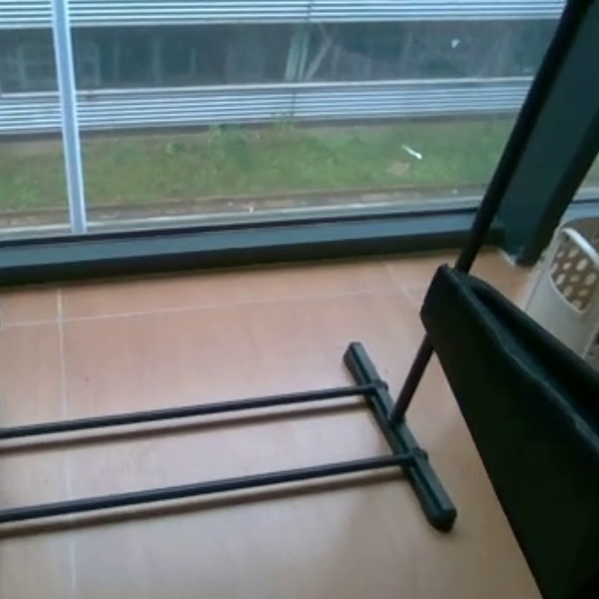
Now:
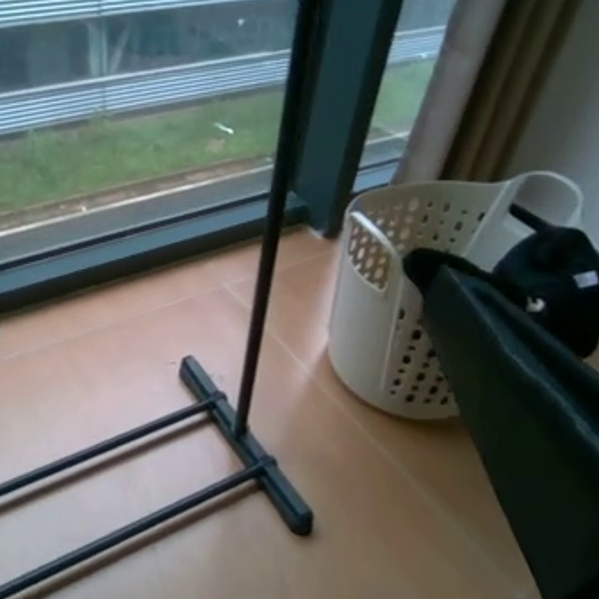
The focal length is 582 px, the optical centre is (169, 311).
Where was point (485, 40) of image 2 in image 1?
out of view
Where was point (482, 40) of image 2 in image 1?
out of view
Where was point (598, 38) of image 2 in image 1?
out of view
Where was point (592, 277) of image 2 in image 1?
out of view
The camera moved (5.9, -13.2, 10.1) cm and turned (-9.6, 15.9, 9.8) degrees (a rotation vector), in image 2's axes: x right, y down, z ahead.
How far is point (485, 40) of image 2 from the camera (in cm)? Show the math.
Same point in image 1: out of view, so can't triangulate
Depth ≈ 121.4 cm
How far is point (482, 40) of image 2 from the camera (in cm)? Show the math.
Same point in image 1: out of view, so can't triangulate
Depth ≈ 121.3 cm
